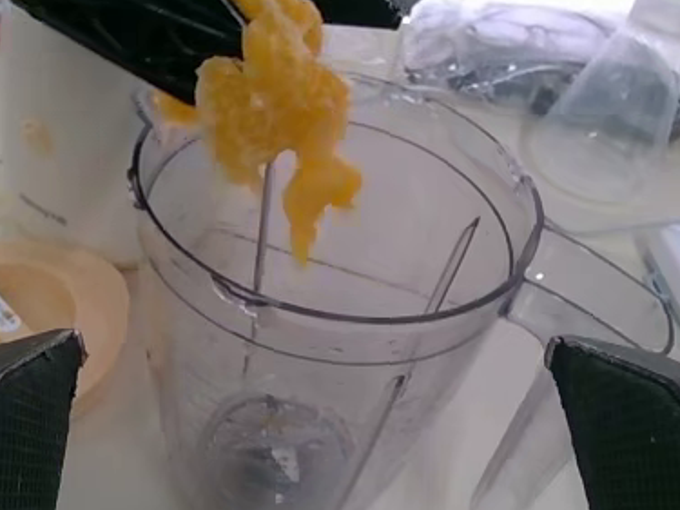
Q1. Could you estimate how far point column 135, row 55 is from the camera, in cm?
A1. About 18.3 cm

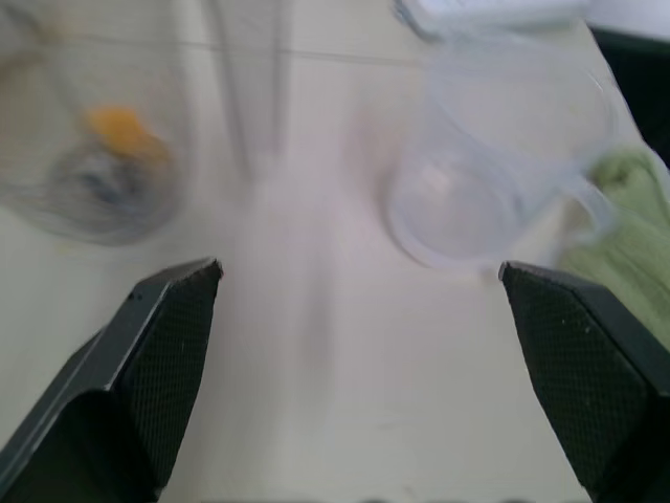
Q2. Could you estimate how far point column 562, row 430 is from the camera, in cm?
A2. About 7.5 cm

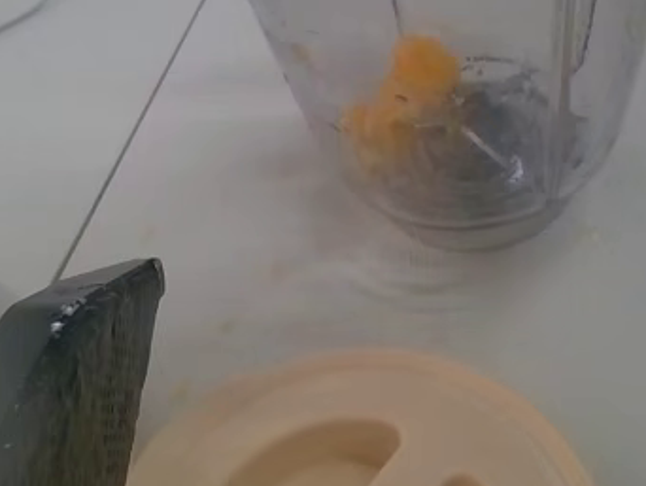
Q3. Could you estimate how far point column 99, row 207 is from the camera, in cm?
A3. About 30.9 cm

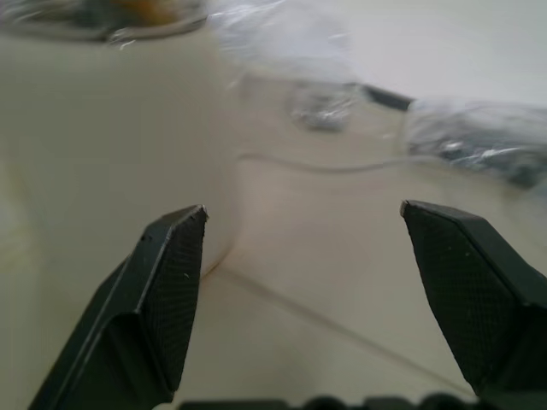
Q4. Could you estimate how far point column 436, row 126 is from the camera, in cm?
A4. About 41.5 cm

